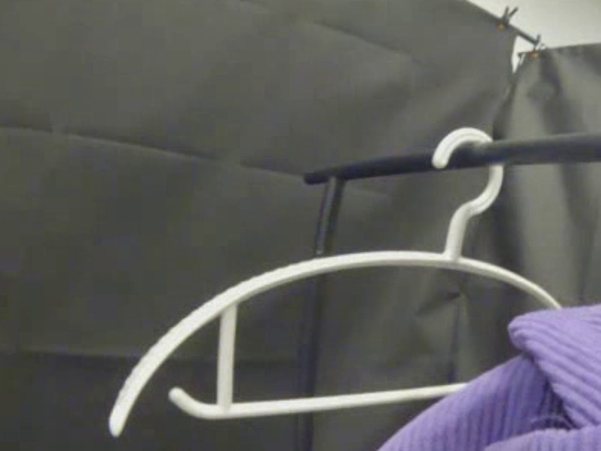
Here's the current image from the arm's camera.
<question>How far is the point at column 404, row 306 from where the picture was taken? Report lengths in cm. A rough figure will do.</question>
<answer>107 cm from the camera.</answer>
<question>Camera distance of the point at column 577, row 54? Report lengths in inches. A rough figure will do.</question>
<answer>48 in from the camera.</answer>
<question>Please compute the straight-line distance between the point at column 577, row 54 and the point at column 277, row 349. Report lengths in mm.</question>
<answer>They're about 1228 mm apart.</answer>
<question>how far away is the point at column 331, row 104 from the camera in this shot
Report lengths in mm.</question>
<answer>Roughly 1143 mm from the viewpoint.</answer>
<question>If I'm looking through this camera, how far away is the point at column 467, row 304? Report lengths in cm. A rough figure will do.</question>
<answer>Looks like 106 cm.</answer>
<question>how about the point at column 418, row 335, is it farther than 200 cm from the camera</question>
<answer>no</answer>
